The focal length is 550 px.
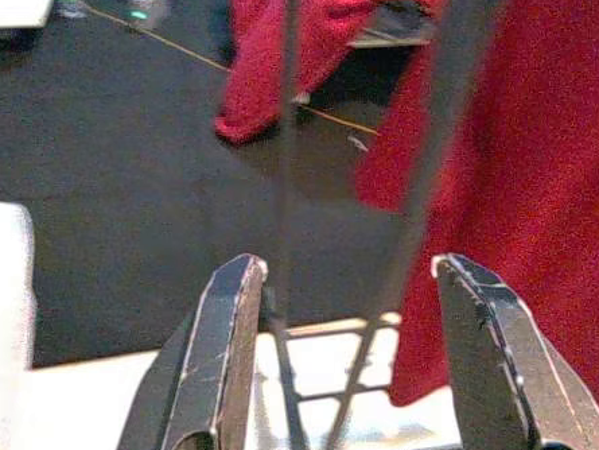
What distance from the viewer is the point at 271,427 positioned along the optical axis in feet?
2.963

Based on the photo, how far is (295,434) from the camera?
2.452 ft

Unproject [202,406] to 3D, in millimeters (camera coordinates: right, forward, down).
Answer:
(-13, 71, 23)

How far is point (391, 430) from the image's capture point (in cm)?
91.0

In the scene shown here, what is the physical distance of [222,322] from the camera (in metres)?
0.085

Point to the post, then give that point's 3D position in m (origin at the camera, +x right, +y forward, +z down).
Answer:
(447, 80), at (0.079, 0.283, -0.078)

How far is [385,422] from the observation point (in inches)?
36.29

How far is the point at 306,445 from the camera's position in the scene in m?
0.719

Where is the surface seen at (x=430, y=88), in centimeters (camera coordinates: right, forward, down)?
(7.3, 29.9, -7.8)

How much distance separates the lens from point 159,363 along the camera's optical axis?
8.2 centimetres

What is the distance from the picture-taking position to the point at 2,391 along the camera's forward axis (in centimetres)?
61.0
